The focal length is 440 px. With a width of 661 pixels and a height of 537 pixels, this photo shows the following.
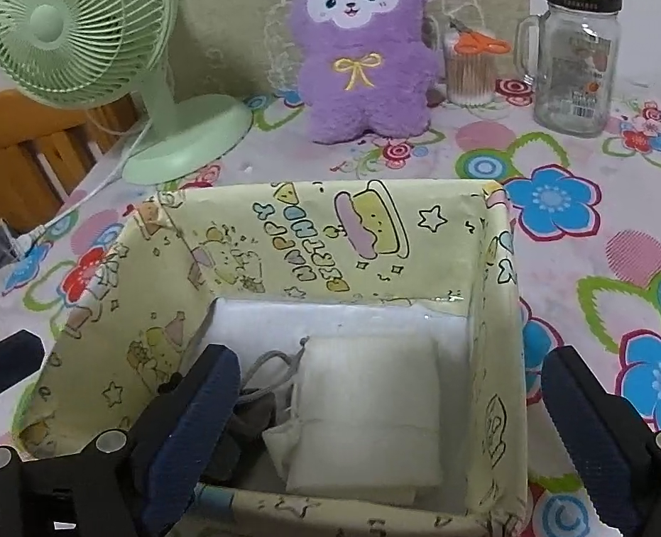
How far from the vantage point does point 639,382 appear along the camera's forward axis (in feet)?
0.639

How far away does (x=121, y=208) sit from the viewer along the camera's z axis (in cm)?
42.5

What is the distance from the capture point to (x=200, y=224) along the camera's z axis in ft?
0.790

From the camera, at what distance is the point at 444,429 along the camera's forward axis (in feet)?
0.665

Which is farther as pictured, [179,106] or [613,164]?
[179,106]

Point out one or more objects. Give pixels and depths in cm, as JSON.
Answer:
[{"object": "dark grey drawstring pouch", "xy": [251, 416], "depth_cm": 20.4}, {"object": "folded white cloth", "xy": [365, 408], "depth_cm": 19.6}, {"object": "yellow cartoon-print box", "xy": [322, 238], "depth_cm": 23.0}, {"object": "purple plush toy", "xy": [365, 47], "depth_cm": 35.8}]

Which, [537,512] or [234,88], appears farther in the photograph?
[234,88]

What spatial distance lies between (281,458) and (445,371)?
9.9 cm

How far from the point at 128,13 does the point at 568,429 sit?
0.387 metres

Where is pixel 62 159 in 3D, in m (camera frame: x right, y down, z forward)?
(-0.486, -0.179, 0.658)

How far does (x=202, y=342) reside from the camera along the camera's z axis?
0.912ft

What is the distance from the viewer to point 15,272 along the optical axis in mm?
396

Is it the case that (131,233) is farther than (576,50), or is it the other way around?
(576,50)

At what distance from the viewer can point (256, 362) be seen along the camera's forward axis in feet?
0.839

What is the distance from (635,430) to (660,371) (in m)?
0.182

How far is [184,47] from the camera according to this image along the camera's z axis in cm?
50.9

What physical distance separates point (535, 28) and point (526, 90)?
0.279 ft

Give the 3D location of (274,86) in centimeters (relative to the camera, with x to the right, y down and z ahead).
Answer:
(-7.9, -23.7, 53.7)
